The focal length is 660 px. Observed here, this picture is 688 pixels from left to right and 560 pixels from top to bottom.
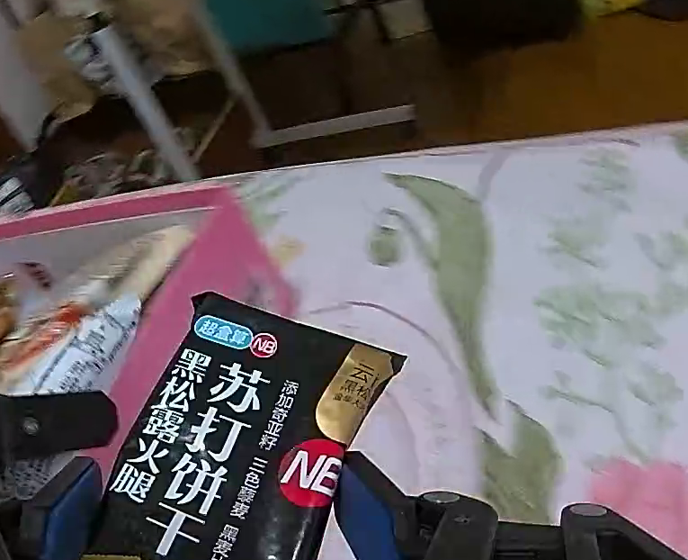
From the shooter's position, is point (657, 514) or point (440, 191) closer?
point (657, 514)

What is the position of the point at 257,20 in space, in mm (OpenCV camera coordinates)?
(-184, -614, 1495)

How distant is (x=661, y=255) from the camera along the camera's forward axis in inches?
14.70

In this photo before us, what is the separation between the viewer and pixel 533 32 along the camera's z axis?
151.2 centimetres

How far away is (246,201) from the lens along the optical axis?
0.59 metres

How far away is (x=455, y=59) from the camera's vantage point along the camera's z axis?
5.245ft

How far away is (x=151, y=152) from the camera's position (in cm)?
163.0

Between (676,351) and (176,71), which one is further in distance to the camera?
(176,71)

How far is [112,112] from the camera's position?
189.5cm

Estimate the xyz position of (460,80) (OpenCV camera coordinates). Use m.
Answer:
(0.284, -0.465, 1.521)

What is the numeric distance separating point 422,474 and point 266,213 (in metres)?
0.30

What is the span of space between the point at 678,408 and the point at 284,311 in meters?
0.26

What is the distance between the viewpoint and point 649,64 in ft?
4.34

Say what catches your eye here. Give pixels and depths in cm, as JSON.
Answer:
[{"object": "black cracker packet", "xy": [233, 470], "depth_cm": 13.0}]

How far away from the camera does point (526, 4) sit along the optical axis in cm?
146.5

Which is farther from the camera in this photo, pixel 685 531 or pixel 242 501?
pixel 685 531

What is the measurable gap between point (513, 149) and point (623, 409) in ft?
0.84

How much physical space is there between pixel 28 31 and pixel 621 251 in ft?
5.99
